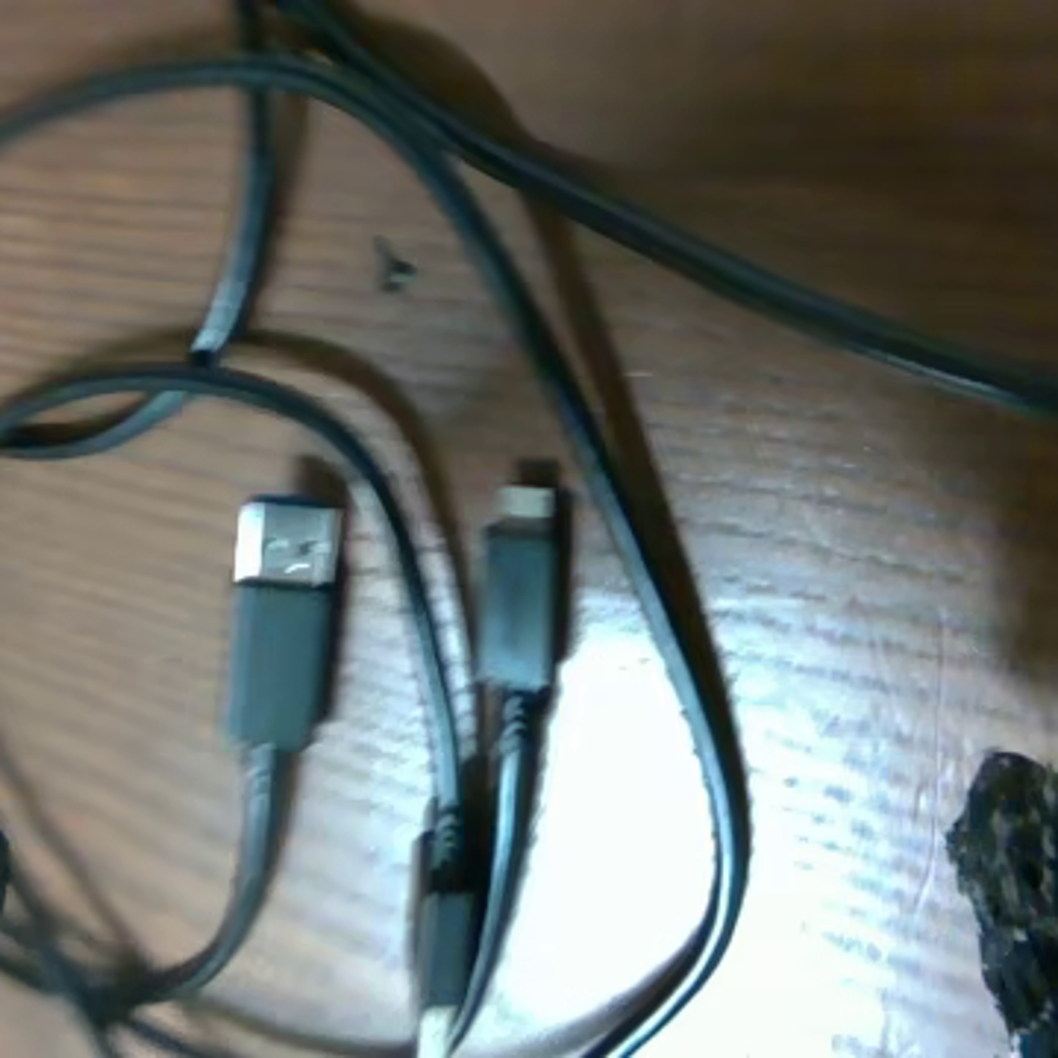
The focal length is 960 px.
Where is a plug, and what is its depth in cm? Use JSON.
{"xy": [283, 601], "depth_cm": 14.2}
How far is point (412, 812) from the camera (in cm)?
15.0
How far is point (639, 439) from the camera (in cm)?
12.2
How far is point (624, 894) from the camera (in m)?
0.138
